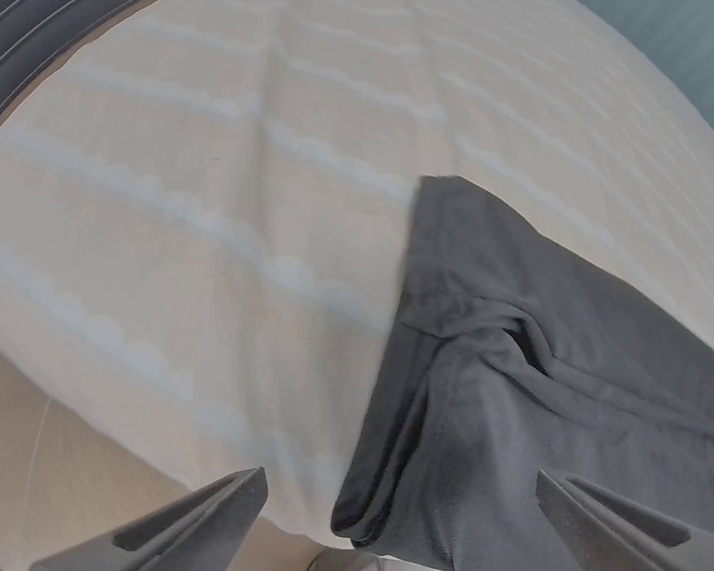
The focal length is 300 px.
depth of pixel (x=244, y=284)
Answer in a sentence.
Pixel (x=244, y=284) lies at roughly 14.0 centimeters from the camera.
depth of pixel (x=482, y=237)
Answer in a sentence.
Pixel (x=482, y=237) lies at roughly 15.7 centimeters from the camera.
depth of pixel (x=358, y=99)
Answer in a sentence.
Pixel (x=358, y=99) lies at roughly 20.2 centimeters from the camera.
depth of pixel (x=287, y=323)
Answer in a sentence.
Pixel (x=287, y=323) lies at roughly 13.7 centimeters from the camera.
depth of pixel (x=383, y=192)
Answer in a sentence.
Pixel (x=383, y=192) lies at roughly 17.4 centimeters from the camera.
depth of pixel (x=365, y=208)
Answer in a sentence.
Pixel (x=365, y=208) lies at roughly 16.8 centimeters from the camera.
